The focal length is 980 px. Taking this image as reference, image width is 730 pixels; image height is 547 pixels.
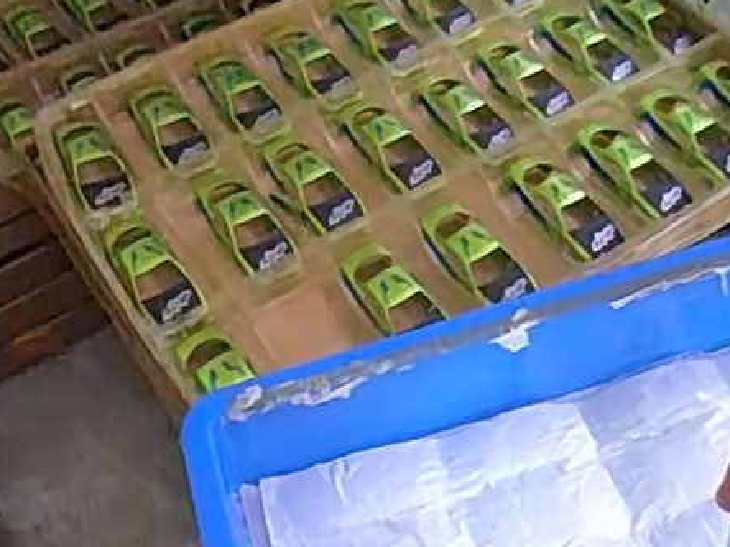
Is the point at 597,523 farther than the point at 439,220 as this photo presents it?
No

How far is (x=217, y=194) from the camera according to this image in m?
0.90

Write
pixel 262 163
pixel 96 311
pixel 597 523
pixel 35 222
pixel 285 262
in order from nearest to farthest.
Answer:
pixel 597 523, pixel 285 262, pixel 262 163, pixel 35 222, pixel 96 311

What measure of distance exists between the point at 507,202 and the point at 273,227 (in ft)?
0.69

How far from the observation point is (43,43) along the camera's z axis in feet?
3.85

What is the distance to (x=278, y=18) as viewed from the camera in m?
1.02

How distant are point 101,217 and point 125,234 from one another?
0.03 m

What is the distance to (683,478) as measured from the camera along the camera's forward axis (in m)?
0.50

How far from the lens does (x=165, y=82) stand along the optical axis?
0.97 meters

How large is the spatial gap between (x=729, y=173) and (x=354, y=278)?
1.176 feet

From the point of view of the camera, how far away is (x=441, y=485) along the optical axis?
1.650ft

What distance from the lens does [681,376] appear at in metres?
0.53

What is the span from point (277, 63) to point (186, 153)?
146mm

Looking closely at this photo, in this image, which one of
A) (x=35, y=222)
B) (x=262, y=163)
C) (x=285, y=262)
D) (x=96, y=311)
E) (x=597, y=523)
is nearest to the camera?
(x=597, y=523)

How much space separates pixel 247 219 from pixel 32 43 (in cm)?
49.5

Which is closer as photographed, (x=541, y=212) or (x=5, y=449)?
(x=541, y=212)

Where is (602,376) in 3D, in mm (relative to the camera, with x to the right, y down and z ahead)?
(131, 57, 537)

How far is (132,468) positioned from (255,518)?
626 mm

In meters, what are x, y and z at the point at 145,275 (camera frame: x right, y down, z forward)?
(-0.185, 0.001, 0.827)

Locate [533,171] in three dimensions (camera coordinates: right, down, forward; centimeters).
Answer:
(15.4, -9.4, 89.2)

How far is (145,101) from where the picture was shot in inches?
37.95

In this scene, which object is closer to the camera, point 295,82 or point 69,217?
point 69,217

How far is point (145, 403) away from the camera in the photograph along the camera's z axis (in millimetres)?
1135
